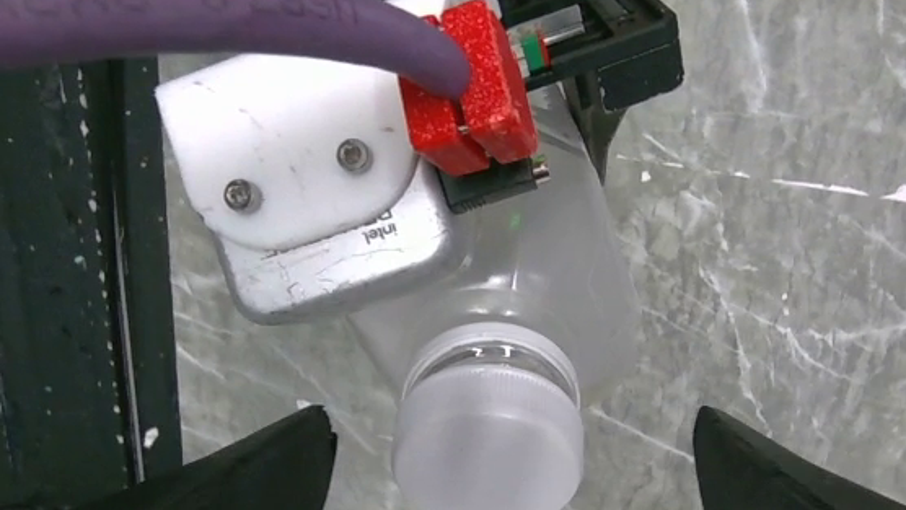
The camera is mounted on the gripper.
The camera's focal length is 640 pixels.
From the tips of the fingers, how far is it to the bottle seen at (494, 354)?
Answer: 2.7 cm
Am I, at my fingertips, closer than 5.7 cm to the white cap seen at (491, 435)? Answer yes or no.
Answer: yes
